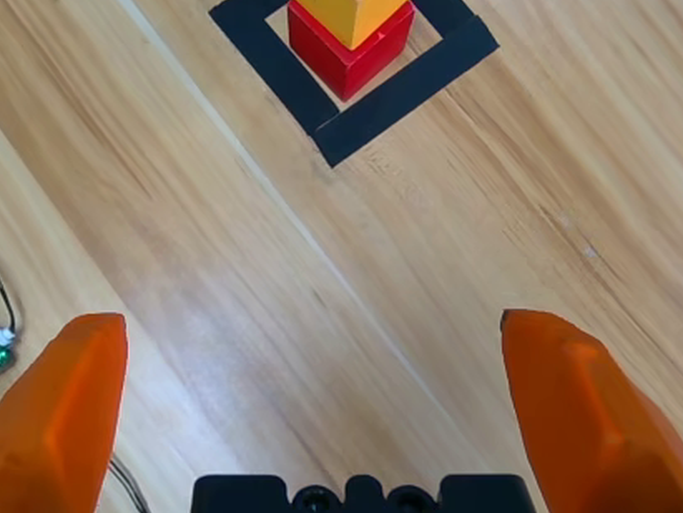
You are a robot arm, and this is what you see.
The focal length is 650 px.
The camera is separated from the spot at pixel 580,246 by 0.32 meters.
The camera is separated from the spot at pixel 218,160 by 0.32 meters.
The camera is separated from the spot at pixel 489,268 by 0.31 meters.
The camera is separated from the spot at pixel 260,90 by 0.32 meters.
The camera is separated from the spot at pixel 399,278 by 0.31 meters.
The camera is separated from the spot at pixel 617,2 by 0.34 meters.
